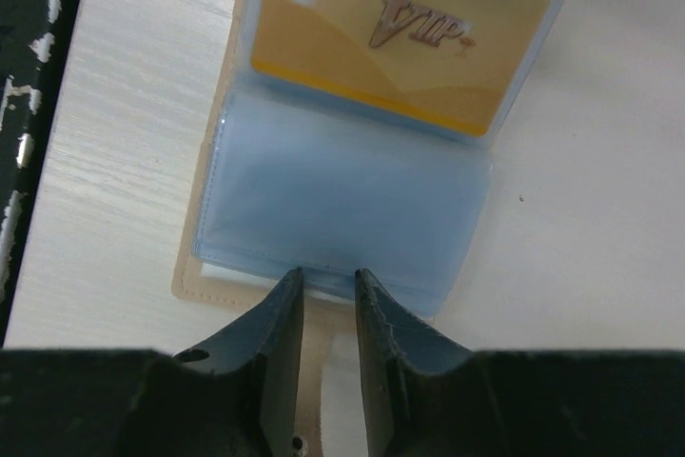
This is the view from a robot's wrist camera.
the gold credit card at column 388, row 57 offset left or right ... 0.8 inches right
